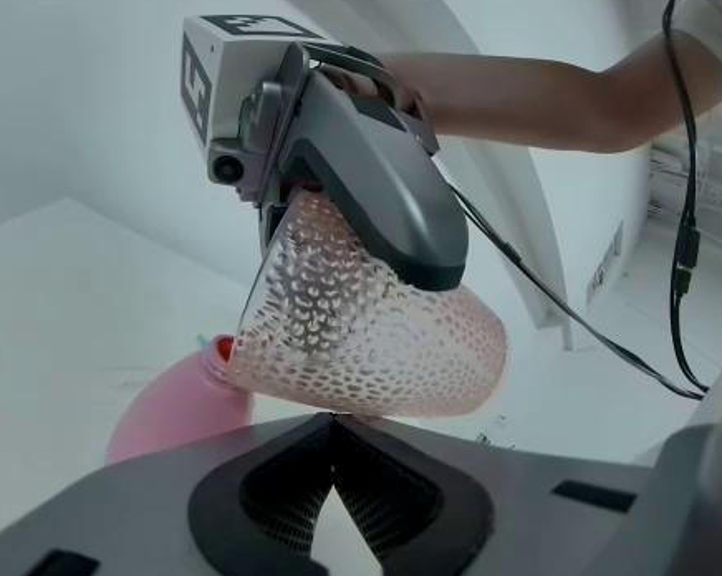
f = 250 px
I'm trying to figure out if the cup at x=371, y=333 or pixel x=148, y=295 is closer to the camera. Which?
The cup at x=371, y=333.
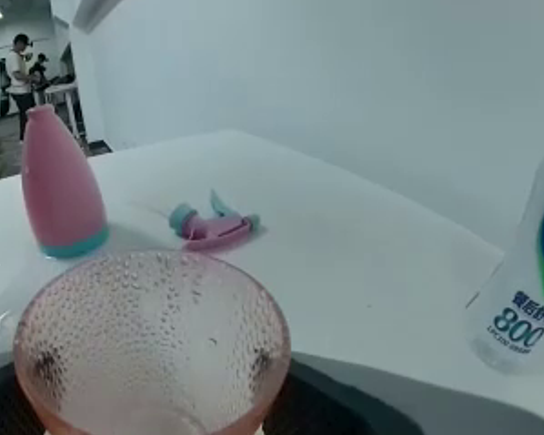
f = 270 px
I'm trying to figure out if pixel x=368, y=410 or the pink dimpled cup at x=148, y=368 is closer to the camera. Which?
Pixel x=368, y=410.
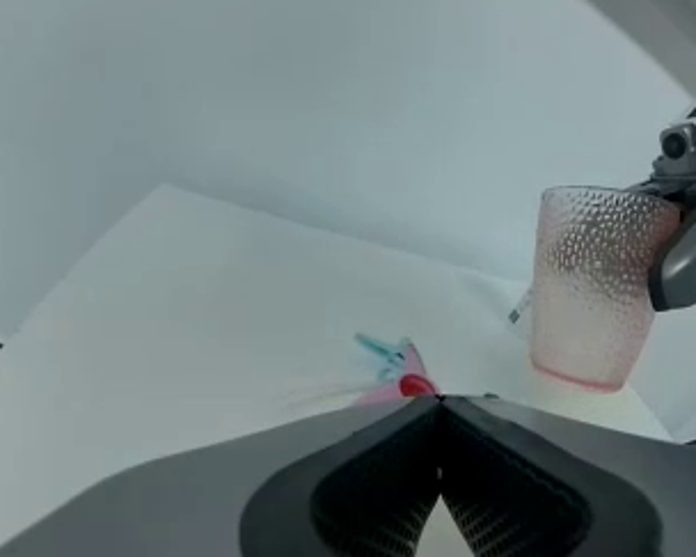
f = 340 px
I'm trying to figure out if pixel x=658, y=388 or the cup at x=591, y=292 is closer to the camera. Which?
The cup at x=591, y=292.
